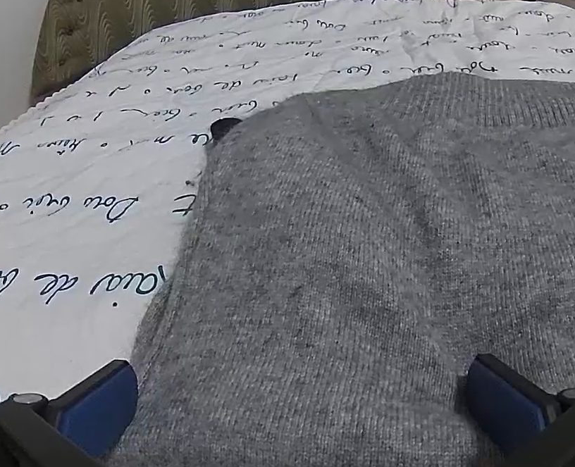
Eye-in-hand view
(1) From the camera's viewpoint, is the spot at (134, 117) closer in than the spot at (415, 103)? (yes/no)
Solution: No.
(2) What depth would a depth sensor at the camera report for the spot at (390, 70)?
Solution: 41.2 cm.
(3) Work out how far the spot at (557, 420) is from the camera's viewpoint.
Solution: 8.3 cm.
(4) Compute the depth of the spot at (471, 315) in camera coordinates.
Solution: 16.0 cm.
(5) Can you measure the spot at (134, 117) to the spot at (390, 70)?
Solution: 20.7 cm.
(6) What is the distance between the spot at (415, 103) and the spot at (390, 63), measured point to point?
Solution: 15.3 cm.
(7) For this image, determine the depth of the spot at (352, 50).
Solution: 47.4 cm.
